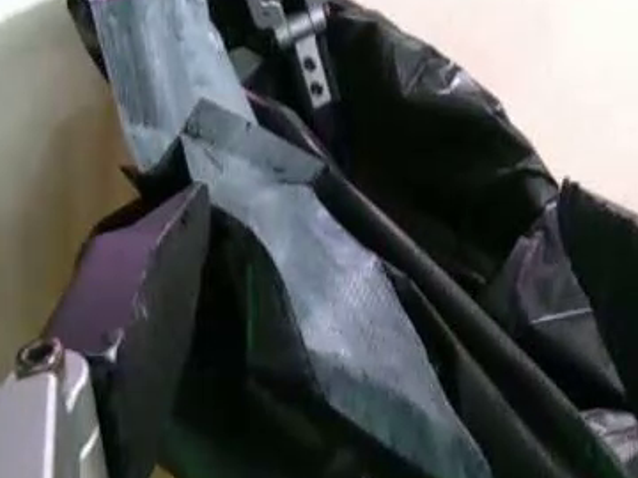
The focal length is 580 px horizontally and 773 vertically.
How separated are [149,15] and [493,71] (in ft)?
1.401

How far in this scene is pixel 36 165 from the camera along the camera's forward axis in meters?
0.205

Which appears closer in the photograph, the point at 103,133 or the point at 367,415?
the point at 367,415

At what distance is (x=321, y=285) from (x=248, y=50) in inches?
5.63

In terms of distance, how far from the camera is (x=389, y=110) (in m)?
0.276

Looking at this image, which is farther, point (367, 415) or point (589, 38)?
point (589, 38)

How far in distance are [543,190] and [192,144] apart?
160 mm

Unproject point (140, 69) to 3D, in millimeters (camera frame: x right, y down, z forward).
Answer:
(-53, -38, 169)

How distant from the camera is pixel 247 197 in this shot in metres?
0.159

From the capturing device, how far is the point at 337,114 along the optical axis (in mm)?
285

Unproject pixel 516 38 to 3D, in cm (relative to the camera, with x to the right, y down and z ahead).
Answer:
(18.7, -14.3, 53.8)

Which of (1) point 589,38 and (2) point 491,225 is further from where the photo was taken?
(1) point 589,38

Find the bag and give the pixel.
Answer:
(348, 316)

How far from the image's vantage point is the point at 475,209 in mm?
268

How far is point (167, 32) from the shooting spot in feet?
0.593

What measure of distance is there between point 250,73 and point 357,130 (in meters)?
0.058

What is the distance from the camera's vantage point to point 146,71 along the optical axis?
169mm

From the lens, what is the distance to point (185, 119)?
17.0cm
